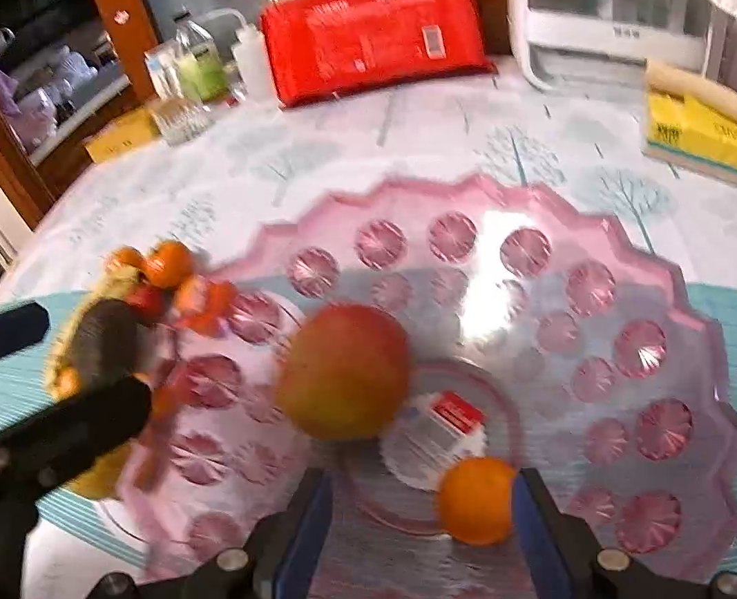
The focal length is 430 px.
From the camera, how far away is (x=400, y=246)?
0.819 feet

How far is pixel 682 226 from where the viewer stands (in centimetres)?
27.5

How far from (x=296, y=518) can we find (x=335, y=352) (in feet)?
0.326

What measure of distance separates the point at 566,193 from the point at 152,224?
425mm

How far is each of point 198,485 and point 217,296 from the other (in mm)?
102

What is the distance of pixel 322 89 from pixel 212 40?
0.296 m

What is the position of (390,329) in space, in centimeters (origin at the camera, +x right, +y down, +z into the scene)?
(1.0, 1.4, 19.3)

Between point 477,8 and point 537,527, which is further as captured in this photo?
point 477,8

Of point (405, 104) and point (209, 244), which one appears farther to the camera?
point (405, 104)

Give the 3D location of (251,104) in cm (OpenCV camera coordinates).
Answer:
(-19.6, -32.2, 62.2)

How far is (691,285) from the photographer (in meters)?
0.236

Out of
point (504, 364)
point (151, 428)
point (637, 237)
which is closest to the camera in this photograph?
point (151, 428)

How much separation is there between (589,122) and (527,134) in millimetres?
85

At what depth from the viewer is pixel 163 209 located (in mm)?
452

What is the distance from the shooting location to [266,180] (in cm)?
42.7

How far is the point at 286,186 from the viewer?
409 millimetres

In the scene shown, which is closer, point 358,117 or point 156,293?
point 156,293

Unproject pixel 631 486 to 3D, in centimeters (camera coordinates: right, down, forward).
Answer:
(10.8, 7.5, 13.7)

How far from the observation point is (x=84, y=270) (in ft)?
1.389

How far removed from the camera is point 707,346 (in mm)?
136

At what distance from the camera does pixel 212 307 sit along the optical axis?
22.6 cm

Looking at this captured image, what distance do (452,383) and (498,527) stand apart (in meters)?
0.092

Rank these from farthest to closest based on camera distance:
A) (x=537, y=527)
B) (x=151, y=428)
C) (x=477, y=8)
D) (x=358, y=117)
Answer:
1. (x=477, y=8)
2. (x=358, y=117)
3. (x=151, y=428)
4. (x=537, y=527)
